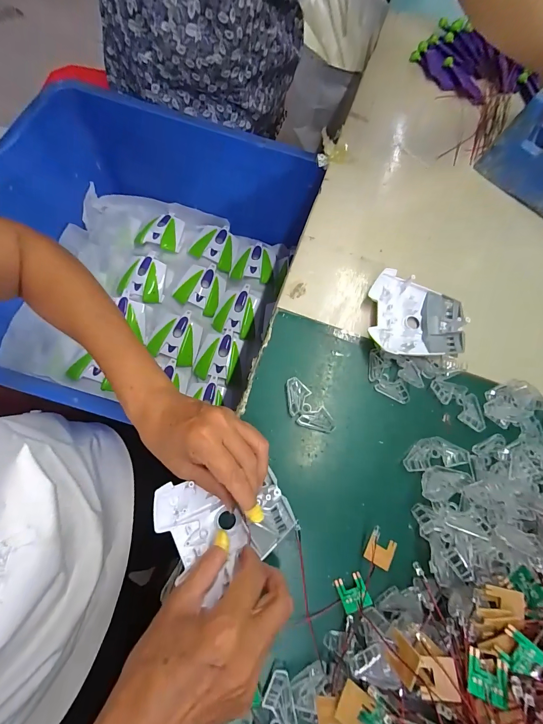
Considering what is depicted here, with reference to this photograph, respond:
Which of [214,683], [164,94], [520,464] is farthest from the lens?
[164,94]

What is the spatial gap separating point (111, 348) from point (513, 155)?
0.549m

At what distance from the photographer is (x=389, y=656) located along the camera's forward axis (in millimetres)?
248

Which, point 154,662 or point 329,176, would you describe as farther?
point 329,176

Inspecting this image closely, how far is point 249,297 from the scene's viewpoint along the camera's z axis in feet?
2.125

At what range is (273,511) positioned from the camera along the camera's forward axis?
0.978 ft

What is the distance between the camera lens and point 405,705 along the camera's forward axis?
0.242 meters

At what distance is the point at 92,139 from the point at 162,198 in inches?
5.83

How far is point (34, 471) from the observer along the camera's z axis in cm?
32.8

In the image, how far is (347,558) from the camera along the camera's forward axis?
0.983 ft

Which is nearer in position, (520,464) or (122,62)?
(520,464)

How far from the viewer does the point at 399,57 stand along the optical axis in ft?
1.734

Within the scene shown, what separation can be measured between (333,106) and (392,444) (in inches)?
34.86

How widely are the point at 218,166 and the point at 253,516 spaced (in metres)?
0.590

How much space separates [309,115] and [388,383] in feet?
2.837

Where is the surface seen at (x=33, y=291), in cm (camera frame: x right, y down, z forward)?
(-23.4, -7.0, 31.8)

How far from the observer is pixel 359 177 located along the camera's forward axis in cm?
46.2

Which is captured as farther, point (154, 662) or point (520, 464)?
point (520, 464)

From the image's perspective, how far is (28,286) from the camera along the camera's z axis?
12.42 inches

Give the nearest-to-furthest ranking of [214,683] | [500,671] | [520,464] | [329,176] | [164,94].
1. [214,683]
2. [500,671]
3. [520,464]
4. [329,176]
5. [164,94]

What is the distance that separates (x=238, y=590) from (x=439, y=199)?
534 millimetres

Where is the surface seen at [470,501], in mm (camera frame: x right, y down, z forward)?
(188, 132, 305)

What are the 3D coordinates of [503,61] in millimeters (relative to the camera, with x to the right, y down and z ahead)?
(359, -466, 501)
